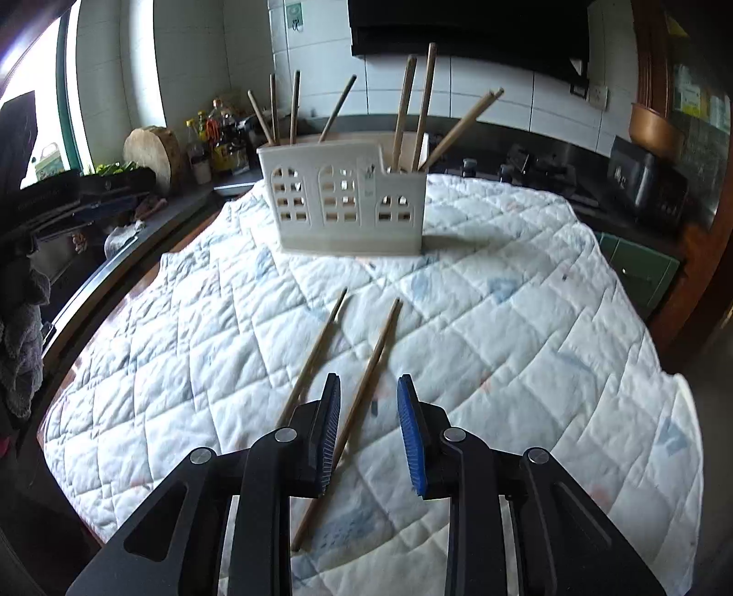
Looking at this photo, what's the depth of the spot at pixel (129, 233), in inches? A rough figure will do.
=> Looks like 23 in.
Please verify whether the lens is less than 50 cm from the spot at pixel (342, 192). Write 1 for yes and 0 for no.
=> 1
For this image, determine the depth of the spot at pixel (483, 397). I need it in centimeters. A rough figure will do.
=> It's roughly 20 cm from the lens.
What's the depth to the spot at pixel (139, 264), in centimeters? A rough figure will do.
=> The depth is 54 cm.
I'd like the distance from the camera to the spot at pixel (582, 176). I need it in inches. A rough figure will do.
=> About 30 in from the camera.
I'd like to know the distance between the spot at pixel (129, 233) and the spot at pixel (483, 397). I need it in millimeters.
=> Best guess: 918 mm.
